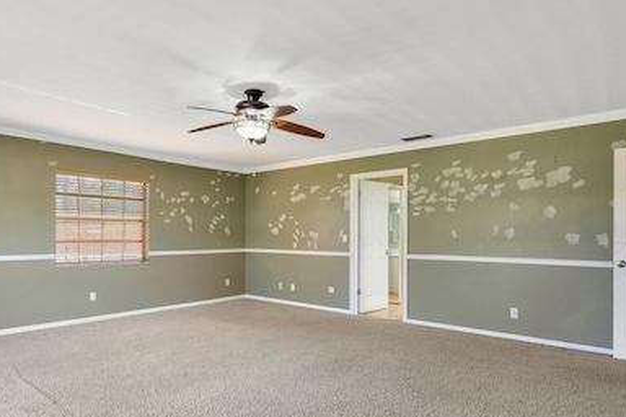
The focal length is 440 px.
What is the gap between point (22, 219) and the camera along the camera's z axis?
190 inches

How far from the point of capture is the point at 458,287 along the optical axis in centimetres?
553

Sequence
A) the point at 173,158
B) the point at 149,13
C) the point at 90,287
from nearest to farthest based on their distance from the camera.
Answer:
the point at 149,13
the point at 90,287
the point at 173,158

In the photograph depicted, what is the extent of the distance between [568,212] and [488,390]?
2.36 meters

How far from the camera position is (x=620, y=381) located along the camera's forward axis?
371cm

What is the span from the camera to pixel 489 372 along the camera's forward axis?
152 inches

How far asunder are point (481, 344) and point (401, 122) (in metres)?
2.53

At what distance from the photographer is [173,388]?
318 cm

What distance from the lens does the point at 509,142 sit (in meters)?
5.27

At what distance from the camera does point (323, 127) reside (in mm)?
4966

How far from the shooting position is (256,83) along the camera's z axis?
3.41 m

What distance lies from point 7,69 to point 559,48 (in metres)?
3.78

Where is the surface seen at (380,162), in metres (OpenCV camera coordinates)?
(0.90, -0.62, 6.30)

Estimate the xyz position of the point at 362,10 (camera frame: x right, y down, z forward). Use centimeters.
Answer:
(24, -103, 243)

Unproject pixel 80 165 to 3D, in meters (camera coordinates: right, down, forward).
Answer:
(-3.03, -0.55, 5.43)

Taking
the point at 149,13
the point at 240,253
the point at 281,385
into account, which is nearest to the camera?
the point at 149,13

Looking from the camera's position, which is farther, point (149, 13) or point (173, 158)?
point (173, 158)

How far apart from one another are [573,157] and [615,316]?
164cm

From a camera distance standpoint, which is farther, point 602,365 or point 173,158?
point 173,158

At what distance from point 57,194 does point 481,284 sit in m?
5.31

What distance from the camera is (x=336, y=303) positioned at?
667 cm

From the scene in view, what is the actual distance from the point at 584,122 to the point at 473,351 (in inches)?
101

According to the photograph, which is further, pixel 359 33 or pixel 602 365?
pixel 602 365
